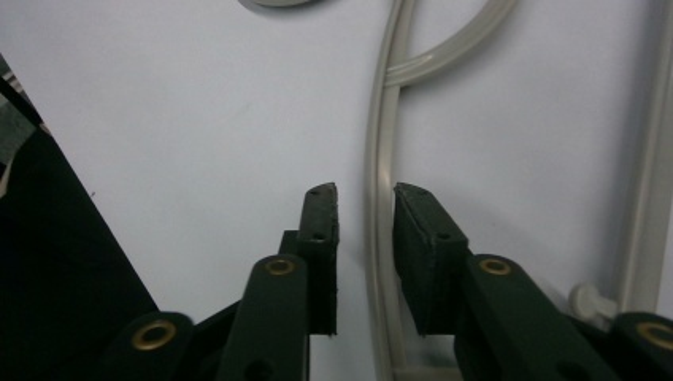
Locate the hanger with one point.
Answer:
(383, 143)

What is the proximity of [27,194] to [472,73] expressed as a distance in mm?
284

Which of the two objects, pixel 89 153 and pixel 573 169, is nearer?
pixel 573 169

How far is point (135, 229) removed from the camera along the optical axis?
13.3cm

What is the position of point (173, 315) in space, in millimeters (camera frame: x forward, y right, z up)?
(60, -28, -22)

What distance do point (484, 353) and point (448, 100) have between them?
0.08 m

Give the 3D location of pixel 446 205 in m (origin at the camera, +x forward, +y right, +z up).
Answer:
(0.098, 0.032, -0.004)

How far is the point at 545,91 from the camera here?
0.11 metres

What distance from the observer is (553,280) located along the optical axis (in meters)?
0.09

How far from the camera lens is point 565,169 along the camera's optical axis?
11.5 cm

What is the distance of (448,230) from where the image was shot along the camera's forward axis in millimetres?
74

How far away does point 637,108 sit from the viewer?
98 millimetres

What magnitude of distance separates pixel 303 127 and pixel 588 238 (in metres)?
0.09

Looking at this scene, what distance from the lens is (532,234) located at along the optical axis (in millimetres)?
92

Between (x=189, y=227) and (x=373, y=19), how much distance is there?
0.11 meters

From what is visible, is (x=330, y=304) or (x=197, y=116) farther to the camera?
(x=197, y=116)

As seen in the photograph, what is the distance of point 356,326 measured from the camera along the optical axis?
9.4cm

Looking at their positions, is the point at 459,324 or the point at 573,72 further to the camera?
the point at 573,72
